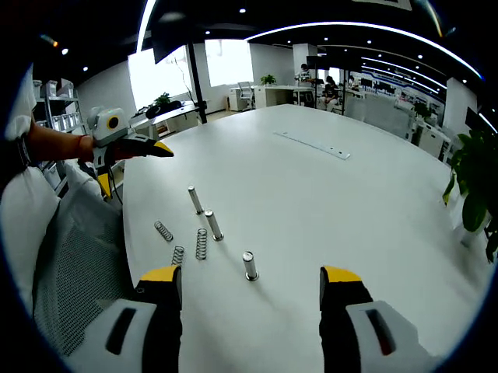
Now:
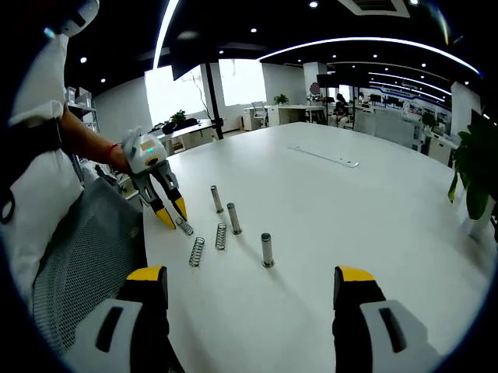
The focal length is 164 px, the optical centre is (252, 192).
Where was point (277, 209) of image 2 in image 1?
[261, 209]
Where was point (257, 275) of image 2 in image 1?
[240, 288]
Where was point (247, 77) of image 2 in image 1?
[234, 57]
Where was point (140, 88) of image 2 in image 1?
[123, 73]
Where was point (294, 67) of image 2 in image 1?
[283, 47]
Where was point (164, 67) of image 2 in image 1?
[147, 50]
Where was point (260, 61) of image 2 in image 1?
[248, 41]
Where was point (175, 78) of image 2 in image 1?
[157, 62]
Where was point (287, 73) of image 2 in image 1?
[276, 53]
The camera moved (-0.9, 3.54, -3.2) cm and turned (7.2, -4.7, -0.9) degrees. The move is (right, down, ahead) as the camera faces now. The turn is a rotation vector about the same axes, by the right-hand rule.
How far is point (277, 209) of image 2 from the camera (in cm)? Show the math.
Match in image 1: (261, 209)
Lens distortion: small
Without the rotation = (261, 209) rotated by (-7.2, 4.7, 0.9) degrees = (275, 231)
Disparity in y = 231 - 209 = 22 px
Pixels from centre = 231 - 192 = 39 px
Depth = (focal length * move down - pixels from centre * move ahead) / disparity = (164 * 3.54 - 39 * (-3.2)) / 22 = (580.56 - (-124.8)) / 22 = 705.36 / 22 = 32.1 cm
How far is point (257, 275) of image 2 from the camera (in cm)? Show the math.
Match in image 1: (240, 288)
Lens distortion: too large to triangulate
Depth: about 20.3 cm
